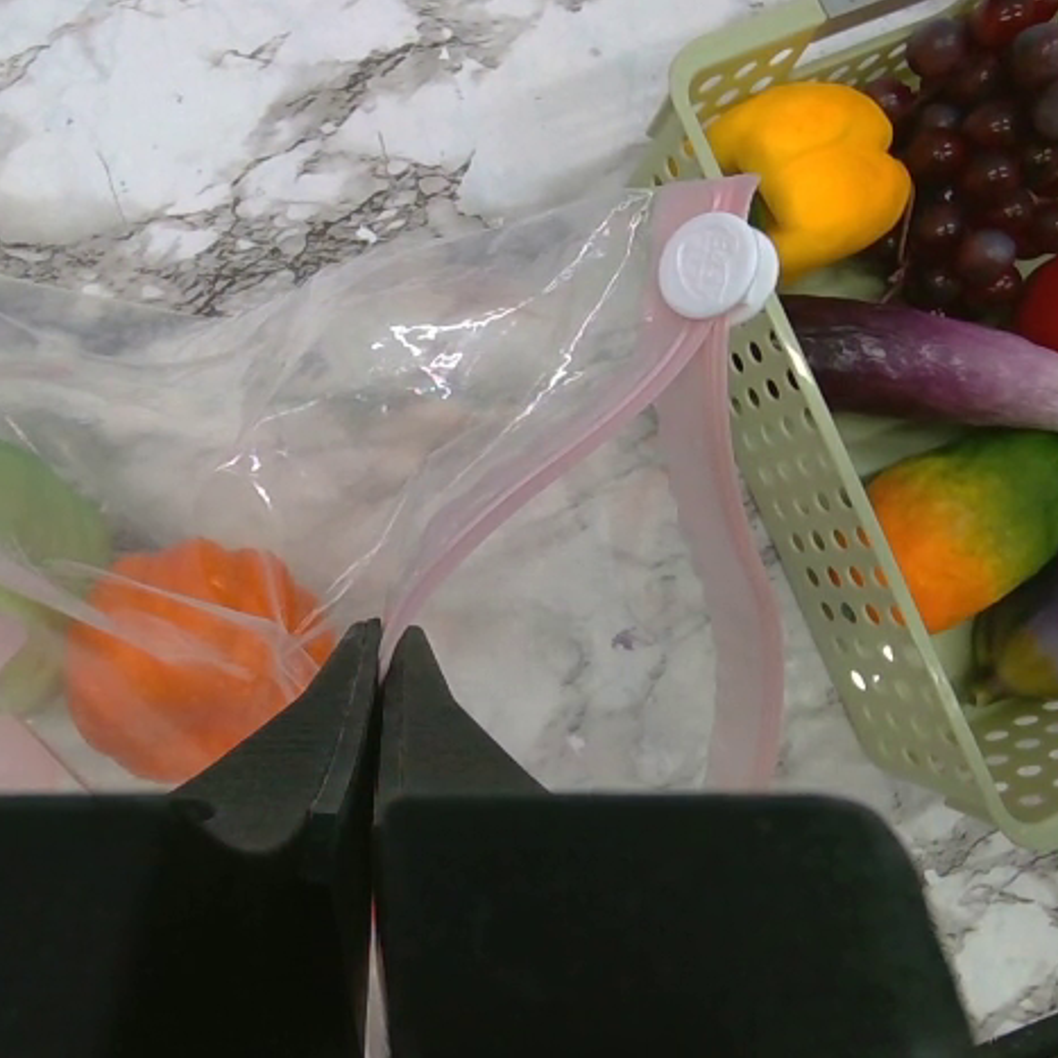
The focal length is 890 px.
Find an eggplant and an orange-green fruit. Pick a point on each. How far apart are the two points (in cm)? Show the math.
Eggplant: pixel (882, 361), depth ≈ 32.8 cm
Orange-green fruit: pixel (977, 510), depth ≈ 32.1 cm
Offset across the image ≈ 6.4 cm
Depth offset = 32.8 - 32.1 = 0.7 cm
Distance = √(offset across the image² + depth offset²) = √(6.4² + 0.7²) = 6.4 cm
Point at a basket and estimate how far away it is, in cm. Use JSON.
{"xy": [1022, 764], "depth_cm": 32.7}
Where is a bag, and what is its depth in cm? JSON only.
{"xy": [71, 533], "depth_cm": 30.7}
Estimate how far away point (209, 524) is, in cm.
33.7
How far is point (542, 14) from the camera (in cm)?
37.9
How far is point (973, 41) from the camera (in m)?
0.333
